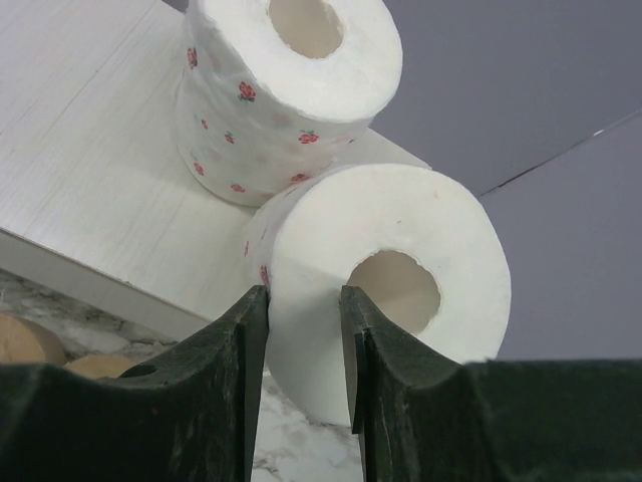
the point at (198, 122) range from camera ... 21.3 cm
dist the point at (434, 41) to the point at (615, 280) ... 35.9 cm
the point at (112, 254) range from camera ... 23.1 cm
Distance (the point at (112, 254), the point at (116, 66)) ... 13.0 cm
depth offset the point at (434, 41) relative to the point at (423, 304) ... 34.3 cm
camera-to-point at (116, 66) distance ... 26.3 cm
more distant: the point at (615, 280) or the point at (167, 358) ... the point at (615, 280)
